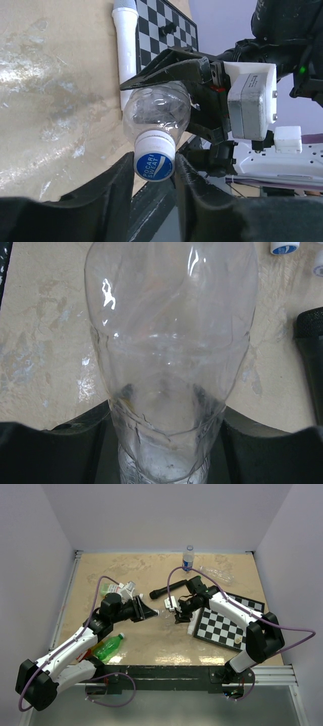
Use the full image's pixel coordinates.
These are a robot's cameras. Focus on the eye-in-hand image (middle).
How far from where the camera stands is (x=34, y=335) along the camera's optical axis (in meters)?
0.234

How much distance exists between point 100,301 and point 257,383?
226 millimetres

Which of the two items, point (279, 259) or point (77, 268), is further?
point (279, 259)

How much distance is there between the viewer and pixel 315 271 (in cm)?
22.7

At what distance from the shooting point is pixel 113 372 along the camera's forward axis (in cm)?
24.4

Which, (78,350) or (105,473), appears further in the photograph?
(78,350)

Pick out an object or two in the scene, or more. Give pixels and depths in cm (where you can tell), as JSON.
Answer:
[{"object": "loose cap", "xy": [284, 247]}, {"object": "bottle", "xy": [171, 343], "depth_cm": 25.0}]

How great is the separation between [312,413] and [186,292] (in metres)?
0.238

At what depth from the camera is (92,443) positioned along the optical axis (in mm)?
61

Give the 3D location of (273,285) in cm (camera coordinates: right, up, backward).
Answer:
(14.0, 10.6, -25.6)

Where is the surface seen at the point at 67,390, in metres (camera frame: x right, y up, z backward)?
(-0.119, -0.029, -0.241)

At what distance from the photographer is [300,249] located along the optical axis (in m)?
0.256

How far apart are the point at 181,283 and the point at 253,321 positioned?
10.6cm

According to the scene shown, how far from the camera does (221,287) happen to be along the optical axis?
252 mm

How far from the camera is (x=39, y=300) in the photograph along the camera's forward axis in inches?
9.12

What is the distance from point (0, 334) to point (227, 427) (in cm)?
27.4

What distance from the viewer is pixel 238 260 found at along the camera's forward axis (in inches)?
9.95

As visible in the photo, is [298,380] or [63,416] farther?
[298,380]
